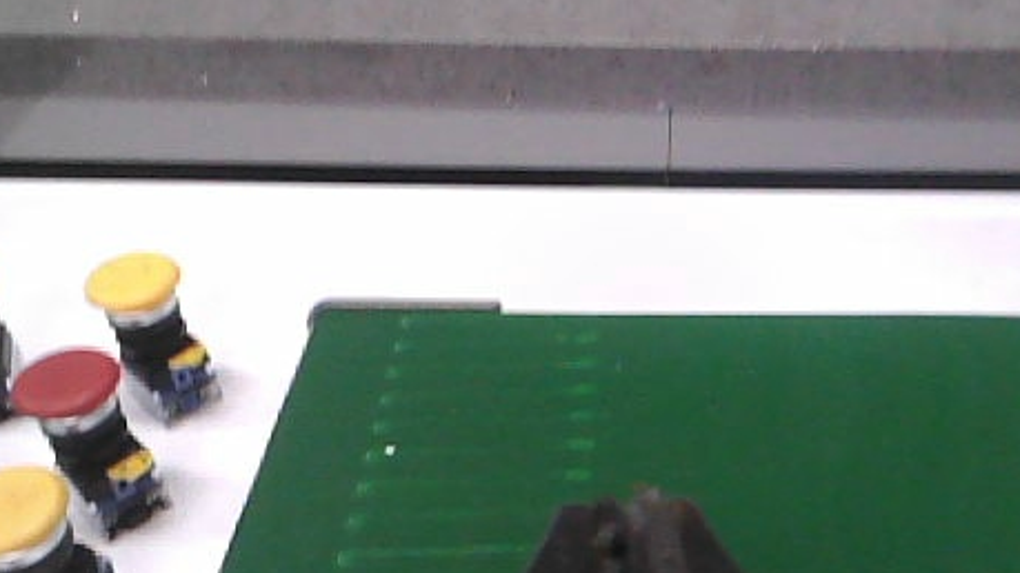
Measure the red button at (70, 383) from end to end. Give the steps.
Real size: about 3.8 cm
Endpoints: (13, 388), (119, 379)
Size in the image = sqrt((119 - 13)^2 + (388 - 379)^2) = 106 px
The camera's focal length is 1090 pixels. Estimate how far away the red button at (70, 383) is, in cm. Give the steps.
Depth = focal length * real size / size in the image = 1090 * 3.8 / 106 = 39.1 cm
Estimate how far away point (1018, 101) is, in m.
0.60
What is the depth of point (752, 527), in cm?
36.5
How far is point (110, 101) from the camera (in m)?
0.62
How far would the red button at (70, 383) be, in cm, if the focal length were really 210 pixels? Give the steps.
Depth = focal length * real size / size in the image = 210 * 3.8 / 106 = 7.5 cm
